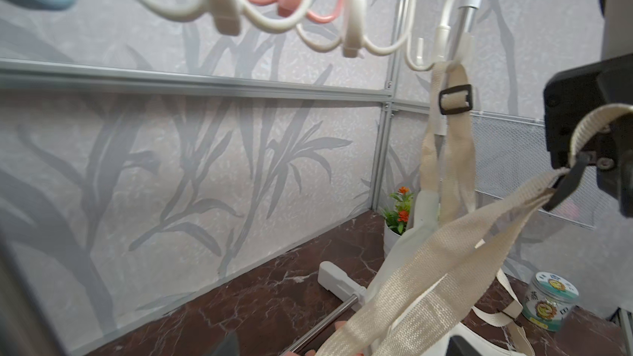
Roughly how long would you say the jar at column 551, row 297 is? Answer in a sentence. -> The longest measurement of the jar at column 551, row 297 is around 0.111 m.
The black buckle at column 458, row 88 and the jar at column 551, row 297: which of them is farther from the lens? Answer in a sentence. -> Comparing the jar at column 551, row 297 and the black buckle at column 458, row 88, the more distant object is the jar.
Please estimate how far the black buckle at column 458, row 88 lies from the jar at column 551, row 297. Answer in a sentence. -> Taking depth into account, the black buckle at column 458, row 88 and the jar at column 551, row 297 are 0.490 m apart.
